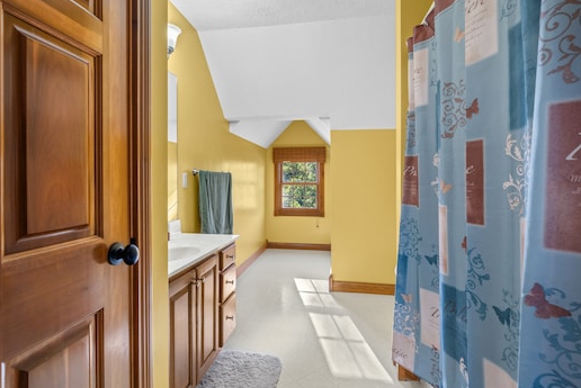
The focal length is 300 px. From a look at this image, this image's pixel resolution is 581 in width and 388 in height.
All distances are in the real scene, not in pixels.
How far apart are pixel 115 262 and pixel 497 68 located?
120 centimetres

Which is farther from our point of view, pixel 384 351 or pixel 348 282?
pixel 348 282

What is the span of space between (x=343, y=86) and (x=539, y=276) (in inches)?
108

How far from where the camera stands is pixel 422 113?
144 centimetres

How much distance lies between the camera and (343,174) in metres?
3.31

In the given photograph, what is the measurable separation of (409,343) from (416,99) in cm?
123

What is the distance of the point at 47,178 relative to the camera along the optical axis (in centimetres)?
65

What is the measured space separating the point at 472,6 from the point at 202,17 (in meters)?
2.10

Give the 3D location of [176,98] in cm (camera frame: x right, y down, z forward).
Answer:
(-89, -75, 229)

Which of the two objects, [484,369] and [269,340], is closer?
[484,369]

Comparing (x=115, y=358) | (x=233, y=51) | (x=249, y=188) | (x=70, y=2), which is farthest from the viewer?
(x=249, y=188)

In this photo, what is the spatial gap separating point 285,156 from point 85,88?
4.57 metres

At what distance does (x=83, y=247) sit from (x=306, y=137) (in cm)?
469

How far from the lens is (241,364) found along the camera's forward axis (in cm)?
192

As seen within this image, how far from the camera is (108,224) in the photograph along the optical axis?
2.73ft

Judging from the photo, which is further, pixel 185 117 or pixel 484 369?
pixel 185 117

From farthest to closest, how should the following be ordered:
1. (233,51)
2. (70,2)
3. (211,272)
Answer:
(233,51) → (211,272) → (70,2)

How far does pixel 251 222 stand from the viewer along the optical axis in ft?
14.8

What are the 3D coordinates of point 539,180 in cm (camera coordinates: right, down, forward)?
(50, -3, 61)

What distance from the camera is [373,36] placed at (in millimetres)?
2604

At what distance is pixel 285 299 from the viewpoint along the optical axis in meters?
3.03

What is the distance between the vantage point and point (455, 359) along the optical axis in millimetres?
1116

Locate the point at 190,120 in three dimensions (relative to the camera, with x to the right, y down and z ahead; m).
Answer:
(-0.88, -0.64, 2.59)
